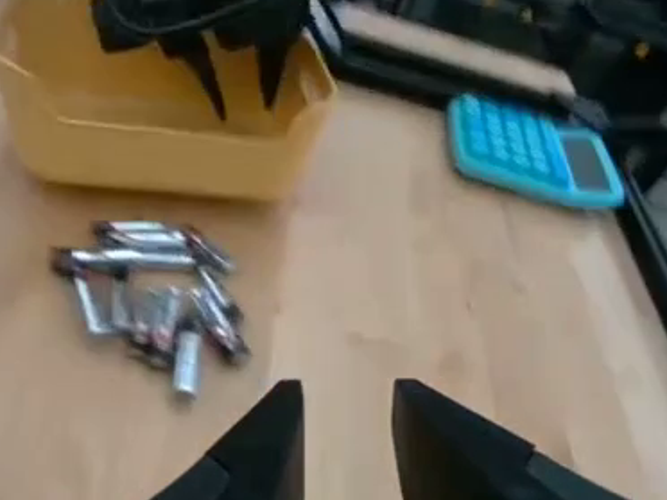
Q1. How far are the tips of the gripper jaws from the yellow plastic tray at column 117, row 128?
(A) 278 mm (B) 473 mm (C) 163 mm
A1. A

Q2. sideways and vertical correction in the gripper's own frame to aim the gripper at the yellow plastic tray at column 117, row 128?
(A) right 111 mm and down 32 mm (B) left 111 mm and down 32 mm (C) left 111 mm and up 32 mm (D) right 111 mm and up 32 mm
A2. C

